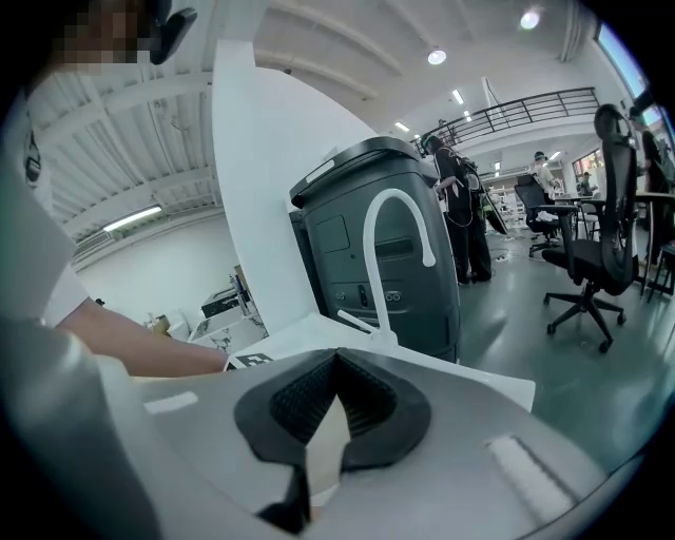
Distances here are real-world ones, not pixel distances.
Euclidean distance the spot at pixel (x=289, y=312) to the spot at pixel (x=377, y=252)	45.1cm
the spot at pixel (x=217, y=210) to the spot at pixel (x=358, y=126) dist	323.4cm
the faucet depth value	20.6cm
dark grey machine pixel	(x=406, y=232)
